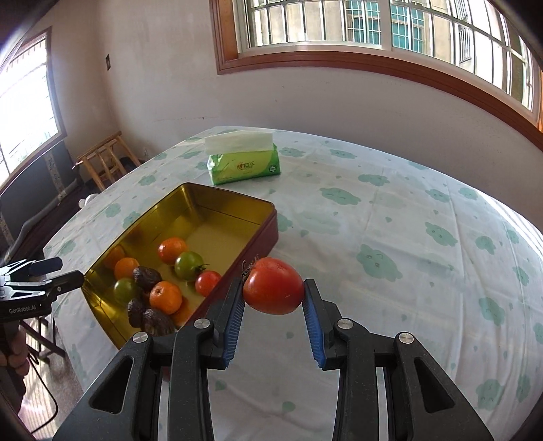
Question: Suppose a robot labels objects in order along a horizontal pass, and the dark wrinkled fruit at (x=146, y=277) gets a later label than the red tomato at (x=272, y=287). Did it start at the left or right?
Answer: right

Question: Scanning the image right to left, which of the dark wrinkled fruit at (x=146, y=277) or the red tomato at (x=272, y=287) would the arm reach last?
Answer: the dark wrinkled fruit

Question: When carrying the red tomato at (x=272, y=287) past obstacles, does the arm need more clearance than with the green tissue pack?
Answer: no

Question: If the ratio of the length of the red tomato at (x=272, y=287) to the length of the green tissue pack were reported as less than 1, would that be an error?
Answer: no

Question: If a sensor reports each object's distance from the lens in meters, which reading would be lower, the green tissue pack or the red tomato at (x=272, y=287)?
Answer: the red tomato

